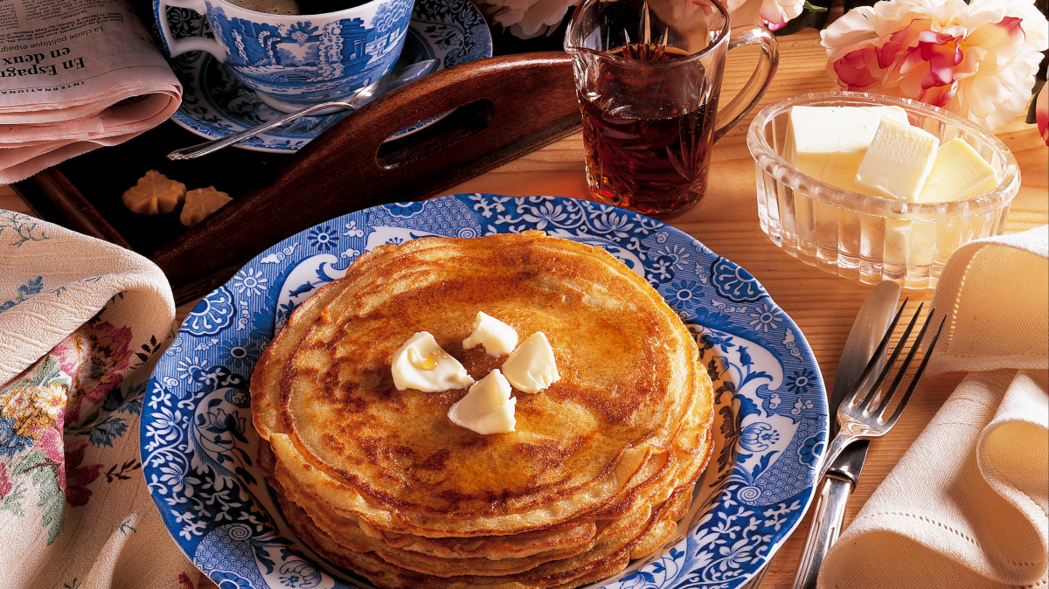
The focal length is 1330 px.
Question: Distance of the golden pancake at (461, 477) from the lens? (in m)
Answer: It's roughly 0.453 m from the lens.

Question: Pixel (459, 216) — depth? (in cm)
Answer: That's 57.3 cm.

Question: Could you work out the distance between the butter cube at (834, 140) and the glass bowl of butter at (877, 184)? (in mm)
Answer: Estimated: 32 mm.

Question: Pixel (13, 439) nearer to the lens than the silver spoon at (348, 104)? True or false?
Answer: True

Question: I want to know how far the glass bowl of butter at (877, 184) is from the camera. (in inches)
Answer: Looks like 21.5 in.

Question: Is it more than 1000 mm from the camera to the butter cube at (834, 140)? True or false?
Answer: False

